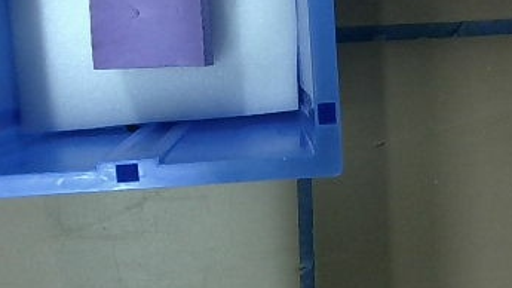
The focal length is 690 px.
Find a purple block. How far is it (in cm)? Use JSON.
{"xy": [149, 2], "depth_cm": 37.6}
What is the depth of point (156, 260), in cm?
49.8
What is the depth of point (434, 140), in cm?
47.6
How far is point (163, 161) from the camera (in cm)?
35.8
